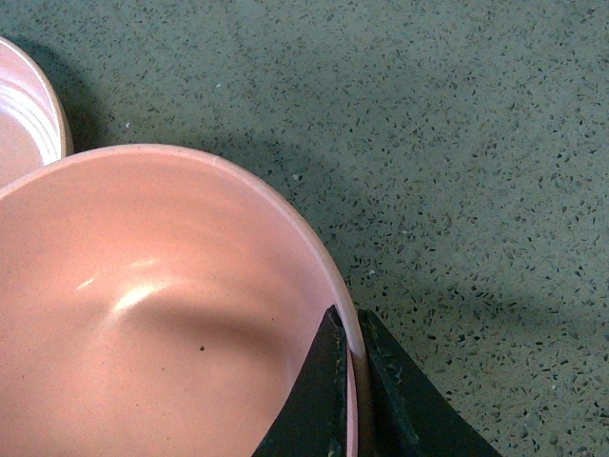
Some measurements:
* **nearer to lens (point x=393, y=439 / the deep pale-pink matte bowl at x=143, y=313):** Point x=393, y=439.
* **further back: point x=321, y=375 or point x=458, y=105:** Point x=458, y=105.
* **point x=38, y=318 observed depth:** 132 mm.
